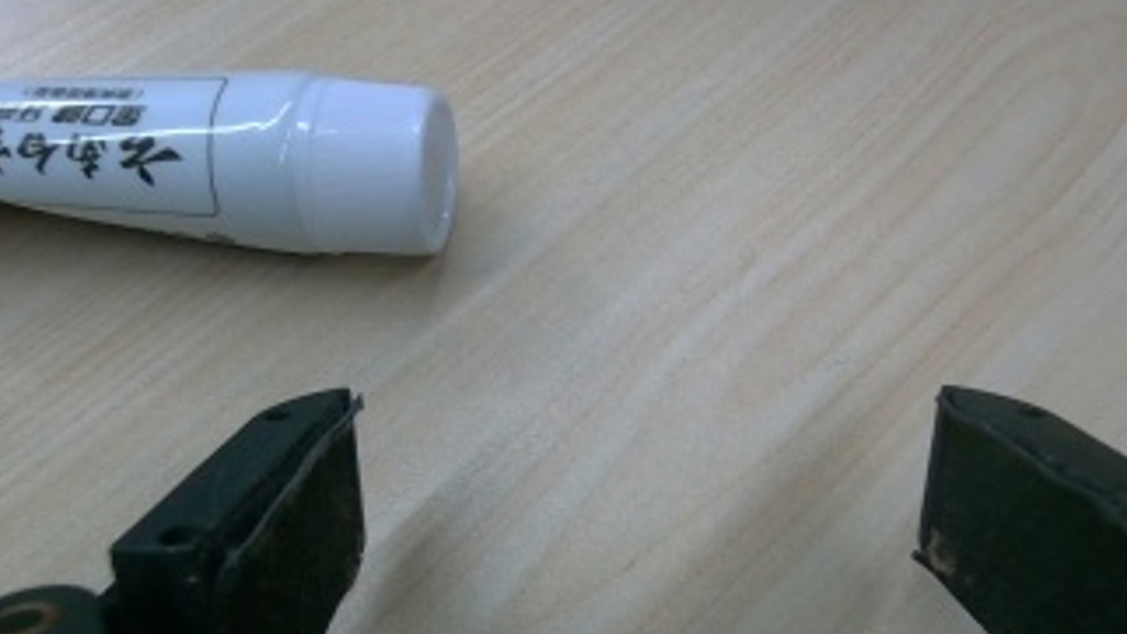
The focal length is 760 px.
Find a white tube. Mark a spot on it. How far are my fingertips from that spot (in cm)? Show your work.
Where the fingertips would meet: pixel (653, 418), depth ≈ 11.2 cm
White tube: pixel (271, 159), depth ≈ 11.3 cm
Forward = object depth - fingertip depth = 11.3 - 11.2 = 0.1 cm
Right of the fingertips ≈ -5.7 cm
Down from the fingertips ≈ -3.9 cm
Total distance = √(forward² + right² + down²) = √(0.1² + (-5.7)² + (-3.9)²) = 6.9 cm
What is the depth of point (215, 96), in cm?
11.5
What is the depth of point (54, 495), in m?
0.117
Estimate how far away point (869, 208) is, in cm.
13.8
